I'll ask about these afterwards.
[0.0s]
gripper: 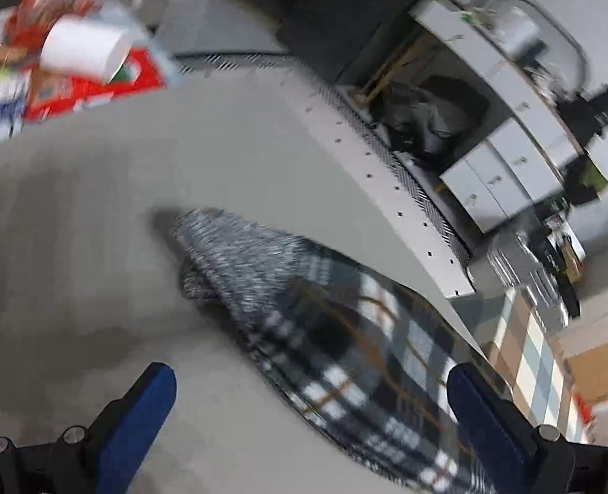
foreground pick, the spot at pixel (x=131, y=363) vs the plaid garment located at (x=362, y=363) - The spot at pixel (x=131, y=363).
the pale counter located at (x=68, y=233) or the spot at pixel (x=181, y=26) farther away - The spot at pixel (x=181, y=26).
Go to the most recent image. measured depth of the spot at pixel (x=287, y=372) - 13 cm.
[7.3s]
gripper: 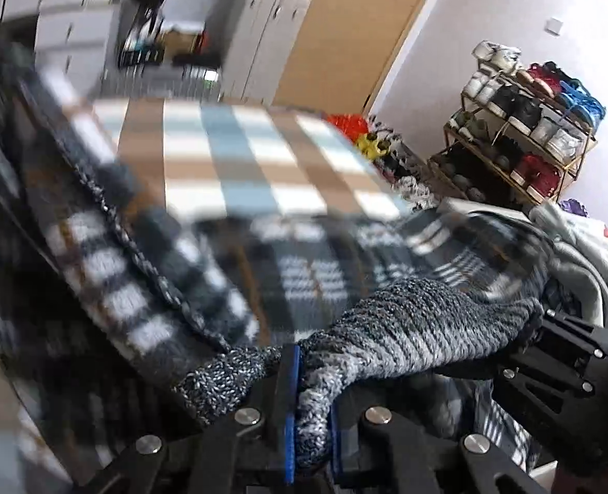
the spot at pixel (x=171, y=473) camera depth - 6 cm.
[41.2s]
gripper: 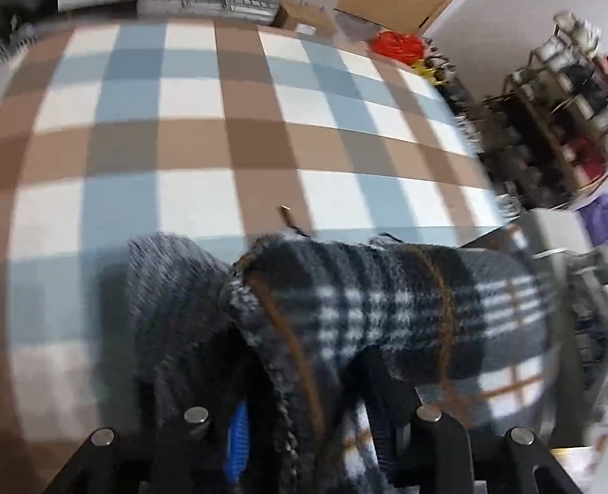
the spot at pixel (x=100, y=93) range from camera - 24 cm.
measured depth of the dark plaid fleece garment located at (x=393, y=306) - 12 cm.
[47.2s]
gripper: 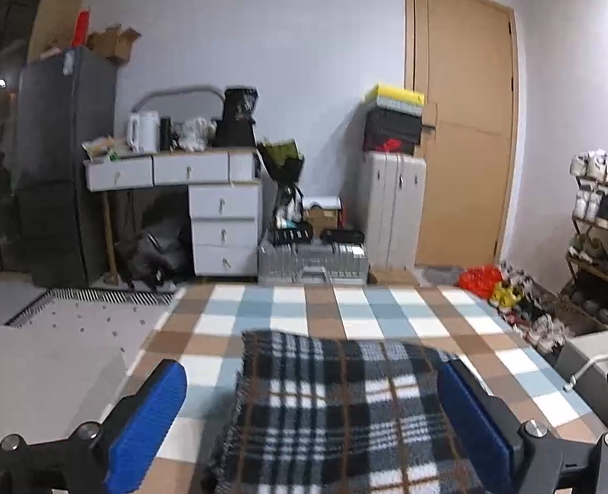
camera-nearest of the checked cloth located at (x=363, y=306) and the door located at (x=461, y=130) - The checked cloth.
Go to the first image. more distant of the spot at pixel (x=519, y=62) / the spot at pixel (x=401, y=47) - The spot at pixel (x=401, y=47).
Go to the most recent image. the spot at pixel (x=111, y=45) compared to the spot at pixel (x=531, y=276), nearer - The spot at pixel (x=111, y=45).
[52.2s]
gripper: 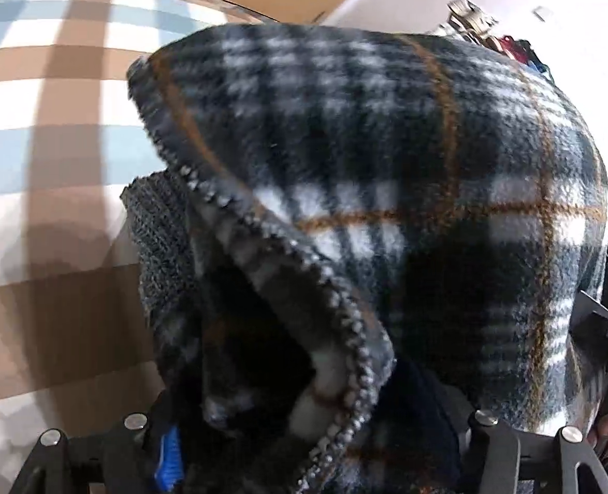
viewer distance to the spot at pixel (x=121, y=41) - 27 cm.
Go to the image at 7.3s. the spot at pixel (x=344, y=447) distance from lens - 7 cm.
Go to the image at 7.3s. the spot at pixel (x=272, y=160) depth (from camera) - 43 cm.
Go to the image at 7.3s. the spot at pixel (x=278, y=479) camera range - 6 cm.
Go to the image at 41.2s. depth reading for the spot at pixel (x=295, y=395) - 9 cm.
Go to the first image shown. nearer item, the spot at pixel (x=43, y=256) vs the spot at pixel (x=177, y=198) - The spot at pixel (x=43, y=256).
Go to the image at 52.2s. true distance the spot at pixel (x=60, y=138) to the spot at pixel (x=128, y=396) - 20 cm.
